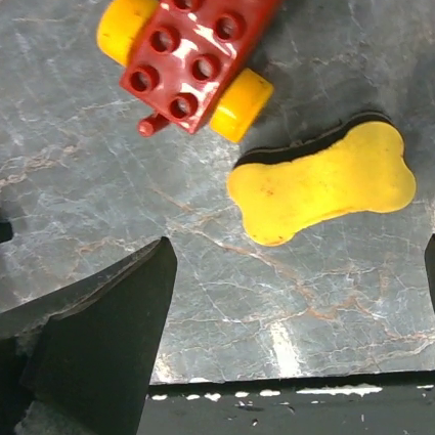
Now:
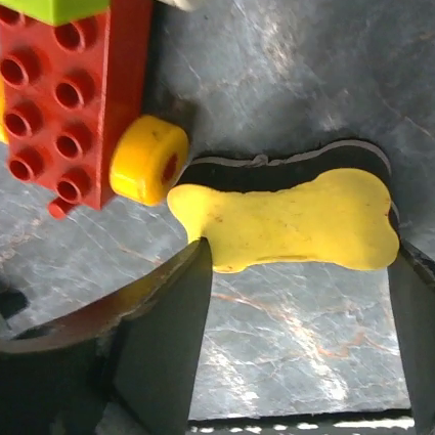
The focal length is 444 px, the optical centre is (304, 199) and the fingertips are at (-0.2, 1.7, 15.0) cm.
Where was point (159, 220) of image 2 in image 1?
[206, 167]
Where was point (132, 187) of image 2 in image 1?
[230, 121]
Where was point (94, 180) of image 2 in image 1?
[202, 106]
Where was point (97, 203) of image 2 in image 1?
[193, 126]
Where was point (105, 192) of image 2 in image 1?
[204, 120]
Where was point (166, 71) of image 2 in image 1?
[270, 39]
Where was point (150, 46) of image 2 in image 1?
[273, 15]
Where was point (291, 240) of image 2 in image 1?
[330, 197]
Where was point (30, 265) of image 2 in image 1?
[36, 194]
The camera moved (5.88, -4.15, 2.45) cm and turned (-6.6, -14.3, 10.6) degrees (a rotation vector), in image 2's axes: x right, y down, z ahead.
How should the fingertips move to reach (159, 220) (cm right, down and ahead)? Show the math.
Match in image 1: (206, 167)
Lens distortion: small
Corrected for the turn = (206, 167) rotated by (6.6, 14.3, -10.6) degrees = (308, 125)
Parallax in x = 308 - 159 = 149 px
Pixels from centre = 308 - 304 = 4 px
Depth = (focal length * move right - pixels from centre * move ahead) / parallax = (444 * 5.88 - 4 * 2.45) / 149 = (2610.72 - 9.8) / 149 = 2600.92 / 149 = 17.5 cm
Right of the camera = (x - centre x) * depth / focal length = (159 - 304) * 17.5 / 444 = -5.7 cm
Down from the camera = (y - centre y) * depth / focal length = (220 - 199) * 17.5 / 444 = 0.8 cm
From the fingertips = (right, down, depth) - fingertips = (-5.7, 0.8, 17.5) - (-0.2, 1.7, 15.0) = (-5.5, -0.9, 2.5) cm
Between the fingers? no
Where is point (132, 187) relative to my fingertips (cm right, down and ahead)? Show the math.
Match in image 1: (230, 121)
Lens distortion: small
Corrected for the turn = (230, 121) rotated by (6.6, 14.3, -10.6) degrees = (323, 74)
Parallax in x = 323 - 132 = 191 px
Pixels from centre = 323 - 304 = 19 px
Depth = (focal length * move right - pixels from centre * move ahead) / parallax = (444 * 5.88 - 19 * 2.45) / 191 = (2610.72 - 46.55) / 191 = 2564.17 / 191 = 13.4 cm
Right of the camera = (x - centre x) * depth / focal length = (132 - 304) * 13.4 / 444 = -5.2 cm
Down from the camera = (y - centre y) * depth / focal length = (187 - 199) * 13.4 / 444 = -0.4 cm
From the fingertips = (right, down, depth) - fingertips = (-5.2, -0.4, 13.4) - (-0.2, 1.7, 15.0) = (-5.0, -2.1, -1.6) cm
Between the fingers? no
